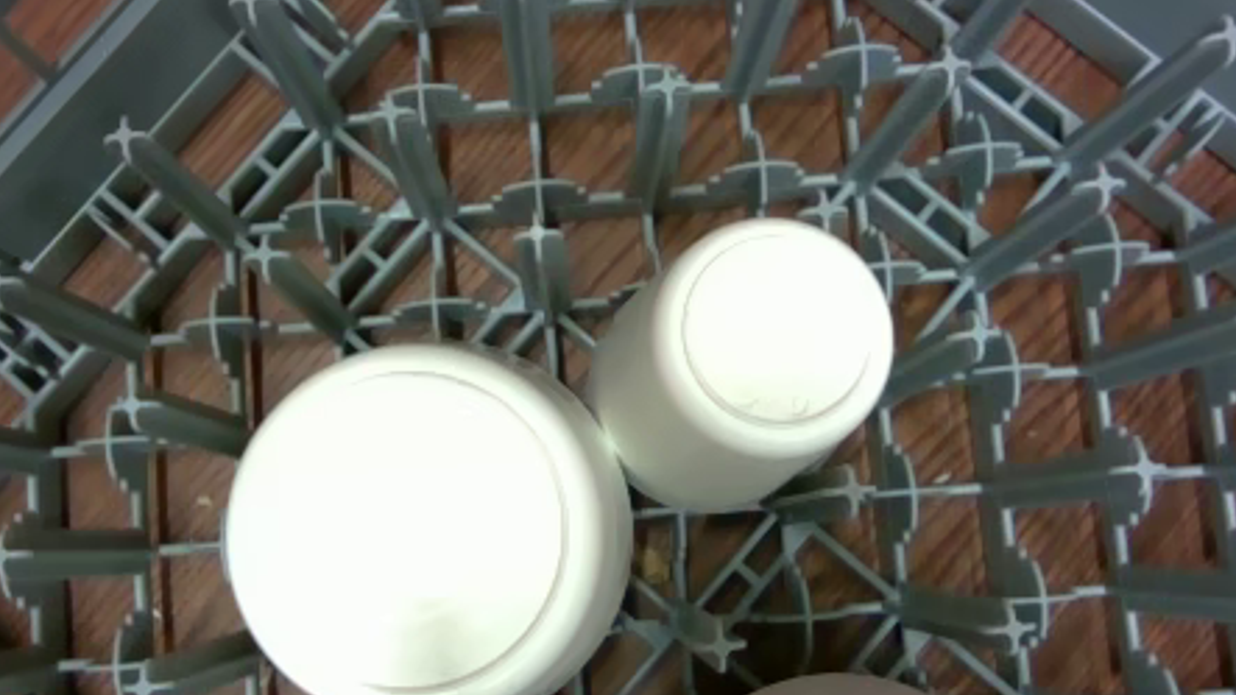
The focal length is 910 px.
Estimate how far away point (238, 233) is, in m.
0.316
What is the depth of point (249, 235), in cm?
32.2
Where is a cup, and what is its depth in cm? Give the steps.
Pixel: (751, 364)
Edge pixels: (661, 274), (823, 459)
Apparent size = sqrt((823 - 661)^2 + (459 - 274)^2) = 246 px
Actual size: about 5.9 cm
Depth = focal length * actual size / apparent size = 910 * 5.9 / 246 = 21.8 cm
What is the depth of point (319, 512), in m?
0.232
